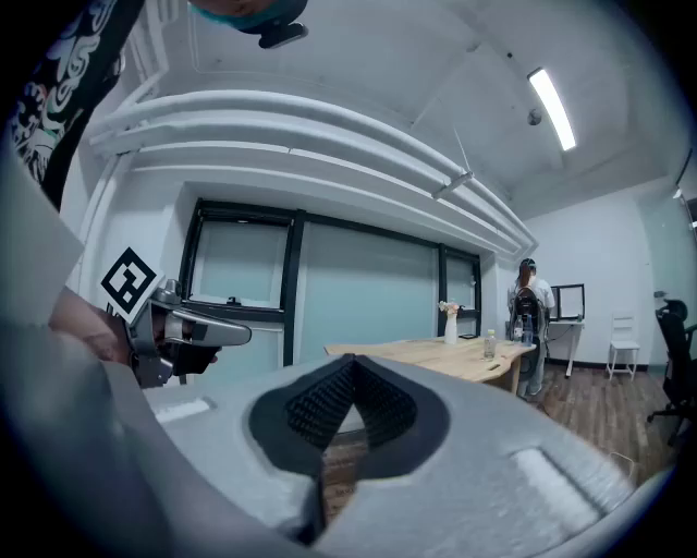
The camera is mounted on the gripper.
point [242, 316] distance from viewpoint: 1.127 m
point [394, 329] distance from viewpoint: 1.650 m
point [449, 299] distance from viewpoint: 1.997 m
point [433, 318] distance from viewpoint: 1.859 m
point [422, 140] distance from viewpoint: 1.616 m
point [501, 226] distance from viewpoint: 1.671 m
